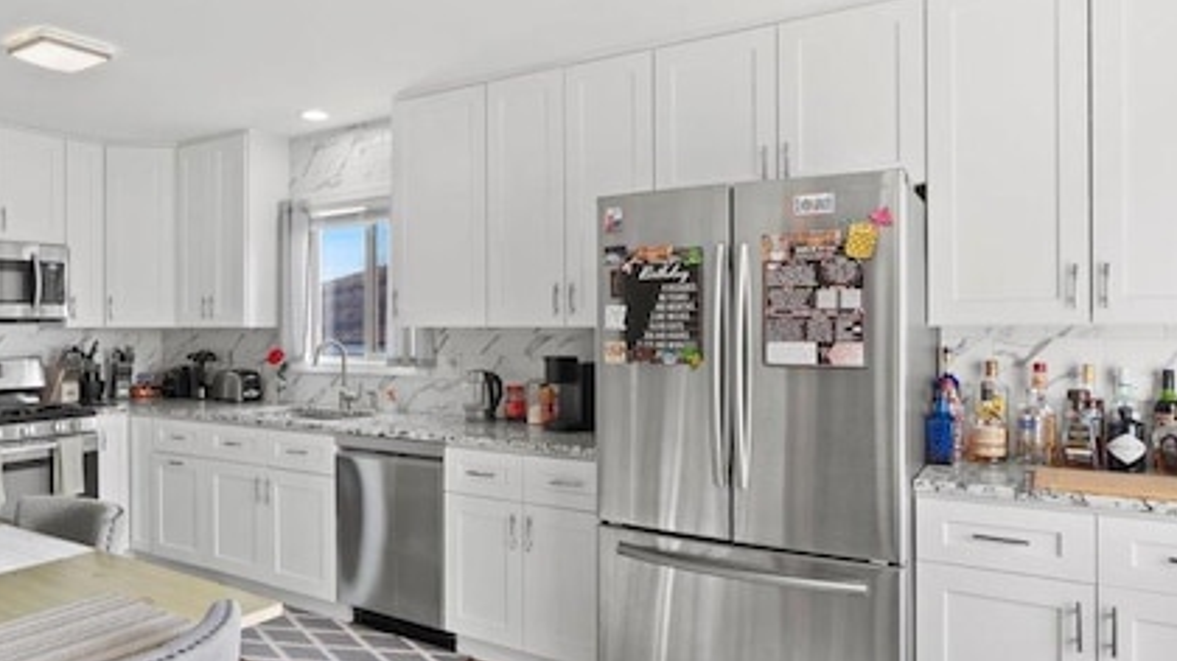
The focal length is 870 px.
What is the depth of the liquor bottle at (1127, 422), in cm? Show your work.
Edges: (1164, 370), (1116, 471)
Actual size ≈ 33.7 cm
Size in pixels = √((1164 - 1116)² + (471 - 370)²) = 112 px
Depth = focal length × actual size / size in pixels = 870 × 33.7 / 112 = 261.8 cm
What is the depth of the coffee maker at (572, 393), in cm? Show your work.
Edges: (569, 355), (569, 432)
Actual size ≈ 31.1 cm
Size in pixels = 432 - 355 = 77 px
Depth = focal length × actual size / size in pixels = 870 × 31.1 / 77 = 351.4 cm
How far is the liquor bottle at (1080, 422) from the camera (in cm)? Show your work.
Edges: (1086, 364), (1080, 465)
Actual size ≈ 31.6 cm
Size in pixels = √((1086 - 1080)² + (465 - 364)²) = 101 px
Depth = focal length × actual size / size in pixels = 870 × 31.6 / 101 = 272.2 cm
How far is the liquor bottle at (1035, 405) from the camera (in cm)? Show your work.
Edges: (1038, 359), (1037, 463)
Actual size ≈ 33.5 cm
Size in pixels = √((1038 - 1037)² + (463 - 359)²) = 104 px
Depth = focal length × actual size / size in pixels = 870 × 33.5 / 104 = 280.2 cm
